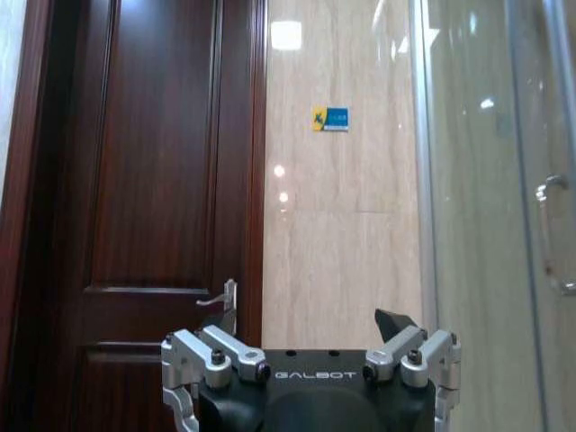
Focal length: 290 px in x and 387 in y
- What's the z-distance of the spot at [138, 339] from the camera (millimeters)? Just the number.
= 970
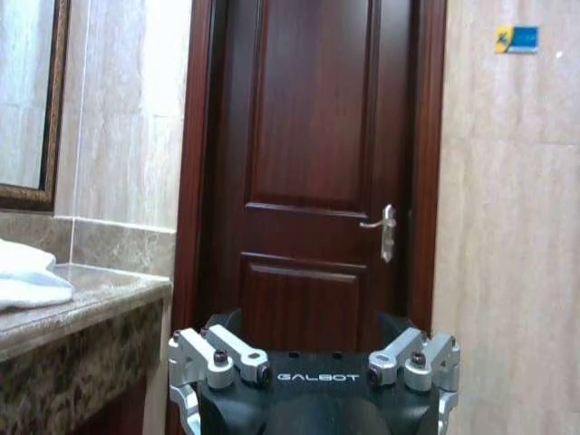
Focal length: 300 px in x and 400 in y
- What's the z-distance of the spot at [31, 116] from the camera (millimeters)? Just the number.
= 999
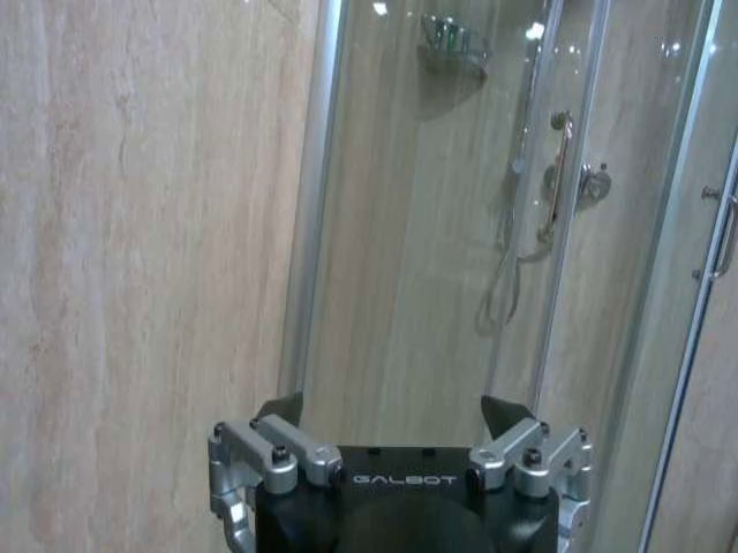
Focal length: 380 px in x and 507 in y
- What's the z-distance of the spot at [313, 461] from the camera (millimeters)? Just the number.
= 132
